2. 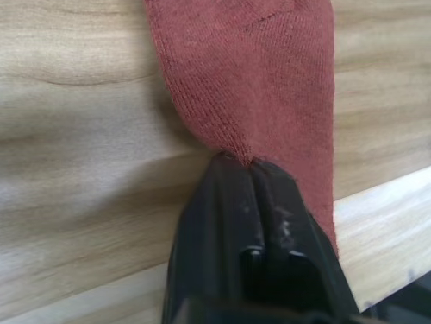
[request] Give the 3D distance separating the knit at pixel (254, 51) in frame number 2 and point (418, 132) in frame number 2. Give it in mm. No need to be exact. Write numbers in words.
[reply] One hundred twenty-four millimetres
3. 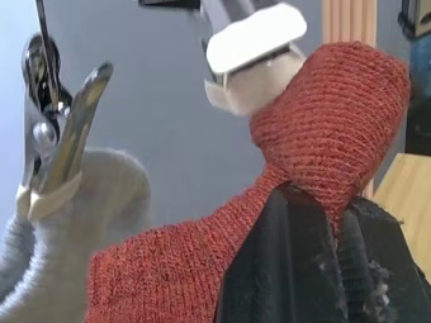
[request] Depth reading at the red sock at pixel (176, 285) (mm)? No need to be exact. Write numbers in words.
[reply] One hundred one millimetres
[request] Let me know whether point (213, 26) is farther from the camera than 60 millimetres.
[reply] Yes
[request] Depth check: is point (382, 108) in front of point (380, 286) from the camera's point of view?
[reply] No
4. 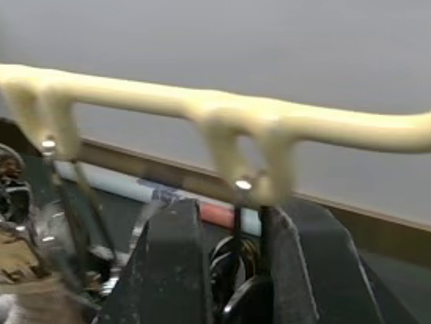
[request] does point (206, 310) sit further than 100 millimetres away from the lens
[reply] No
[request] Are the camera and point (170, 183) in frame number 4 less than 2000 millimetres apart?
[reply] Yes
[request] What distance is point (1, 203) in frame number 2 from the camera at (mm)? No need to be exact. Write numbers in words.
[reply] Eighty-nine millimetres
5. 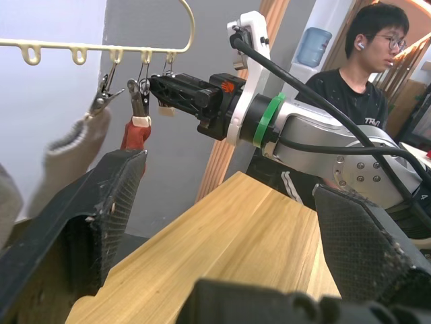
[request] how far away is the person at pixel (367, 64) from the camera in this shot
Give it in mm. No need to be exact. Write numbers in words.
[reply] One thousand twelve millimetres
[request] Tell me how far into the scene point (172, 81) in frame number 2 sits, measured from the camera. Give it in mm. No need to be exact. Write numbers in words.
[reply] Ninety-two millimetres
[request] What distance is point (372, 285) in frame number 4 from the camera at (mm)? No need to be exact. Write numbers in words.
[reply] Seventy-five millimetres
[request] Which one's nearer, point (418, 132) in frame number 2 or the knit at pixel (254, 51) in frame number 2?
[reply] The knit at pixel (254, 51) in frame number 2
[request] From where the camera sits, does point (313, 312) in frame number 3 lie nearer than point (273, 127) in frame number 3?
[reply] Yes
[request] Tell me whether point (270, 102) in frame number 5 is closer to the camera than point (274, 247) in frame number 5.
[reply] Yes
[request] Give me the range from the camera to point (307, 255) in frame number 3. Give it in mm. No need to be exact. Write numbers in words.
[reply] Sixty-nine millimetres
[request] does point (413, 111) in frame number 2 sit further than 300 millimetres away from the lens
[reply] No
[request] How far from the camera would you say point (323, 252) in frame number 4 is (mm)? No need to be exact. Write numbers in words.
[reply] Seventy-nine millimetres
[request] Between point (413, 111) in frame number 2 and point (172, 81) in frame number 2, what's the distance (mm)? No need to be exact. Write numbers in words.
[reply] One hundred forty-eight millimetres
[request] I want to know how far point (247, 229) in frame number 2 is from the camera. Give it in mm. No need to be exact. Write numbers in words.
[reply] Sixty-four millimetres
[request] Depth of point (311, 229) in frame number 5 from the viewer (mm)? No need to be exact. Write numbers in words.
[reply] Five hundred two millimetres
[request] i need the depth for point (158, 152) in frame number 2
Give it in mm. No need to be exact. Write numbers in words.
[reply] One hundred seven millimetres
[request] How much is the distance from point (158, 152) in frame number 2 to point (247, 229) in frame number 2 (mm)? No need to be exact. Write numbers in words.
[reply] Fifty-two millimetres
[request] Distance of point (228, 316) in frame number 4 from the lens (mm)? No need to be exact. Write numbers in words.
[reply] Ninety-three millimetres
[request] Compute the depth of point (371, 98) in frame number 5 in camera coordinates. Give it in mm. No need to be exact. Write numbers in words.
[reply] One thousand eighty-five millimetres
